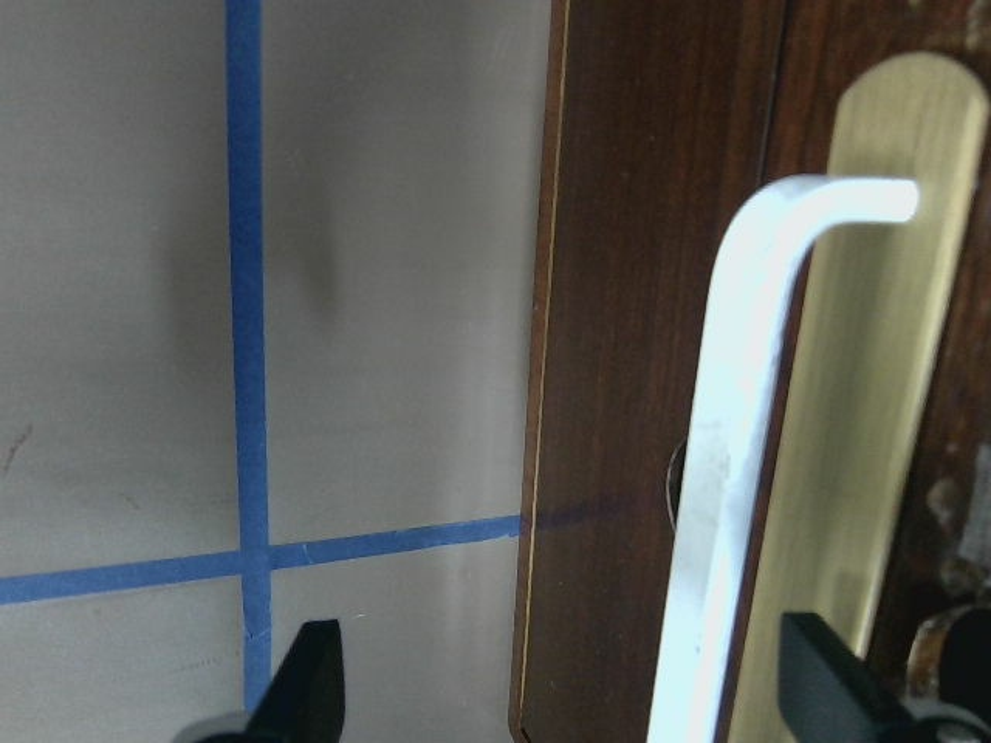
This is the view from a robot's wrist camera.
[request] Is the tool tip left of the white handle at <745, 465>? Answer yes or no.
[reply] Yes.
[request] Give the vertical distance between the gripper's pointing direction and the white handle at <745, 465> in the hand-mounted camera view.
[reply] About 4.5 centimeters up.
